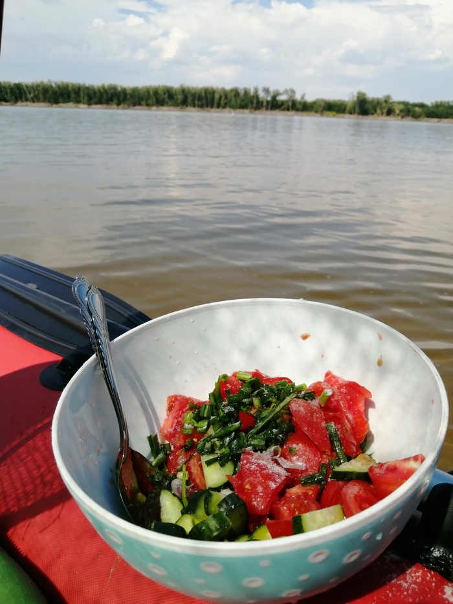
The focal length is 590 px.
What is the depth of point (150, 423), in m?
0.374
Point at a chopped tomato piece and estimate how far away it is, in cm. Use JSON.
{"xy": [349, 402], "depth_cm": 34.7}
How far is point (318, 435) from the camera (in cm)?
32.0
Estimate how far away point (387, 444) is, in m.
0.341
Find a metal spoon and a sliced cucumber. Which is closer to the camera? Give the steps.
Metal spoon: at (127, 456), depth ~ 32.5 cm
Sliced cucumber: at (317, 519), depth ~ 26.2 cm
Compare the depths: 26.2 < 32.5
Closer to the camera: sliced cucumber
